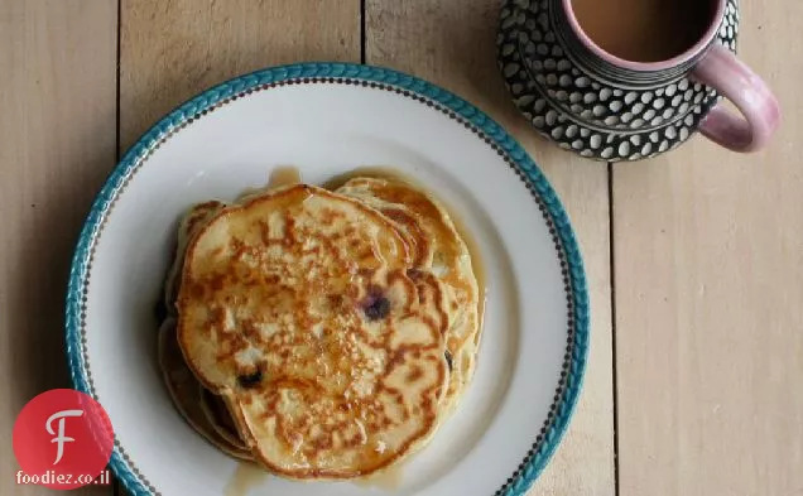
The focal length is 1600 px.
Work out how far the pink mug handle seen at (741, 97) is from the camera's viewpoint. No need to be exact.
67 cm.
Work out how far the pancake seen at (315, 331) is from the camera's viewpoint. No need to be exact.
68 cm.
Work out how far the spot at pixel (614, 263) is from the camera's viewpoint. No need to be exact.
76 cm.
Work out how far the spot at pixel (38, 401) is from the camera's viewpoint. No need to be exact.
73 cm.
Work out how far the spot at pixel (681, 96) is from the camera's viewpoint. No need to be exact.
69 cm.
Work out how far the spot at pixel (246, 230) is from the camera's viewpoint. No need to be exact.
69 cm.
